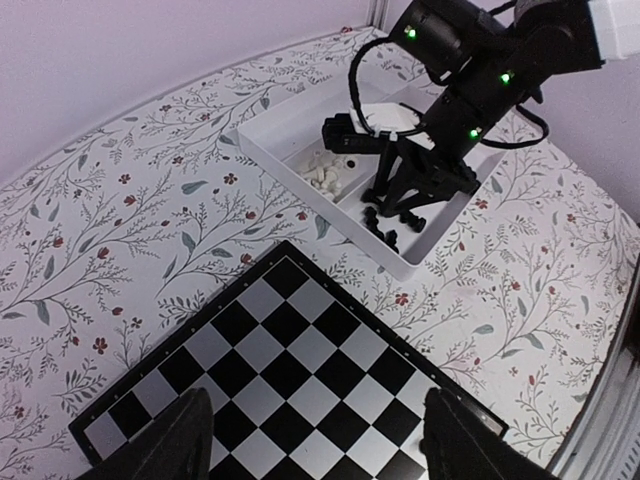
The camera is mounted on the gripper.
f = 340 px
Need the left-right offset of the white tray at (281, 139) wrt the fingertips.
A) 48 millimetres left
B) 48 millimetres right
A
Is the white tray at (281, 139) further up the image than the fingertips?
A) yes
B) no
A
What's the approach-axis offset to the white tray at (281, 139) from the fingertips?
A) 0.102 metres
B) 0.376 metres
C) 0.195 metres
B
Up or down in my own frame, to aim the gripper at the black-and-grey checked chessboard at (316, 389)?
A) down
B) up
A
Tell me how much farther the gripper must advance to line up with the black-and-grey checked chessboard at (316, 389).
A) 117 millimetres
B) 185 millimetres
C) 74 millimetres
A
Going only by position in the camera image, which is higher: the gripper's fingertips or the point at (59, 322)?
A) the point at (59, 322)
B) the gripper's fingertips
A
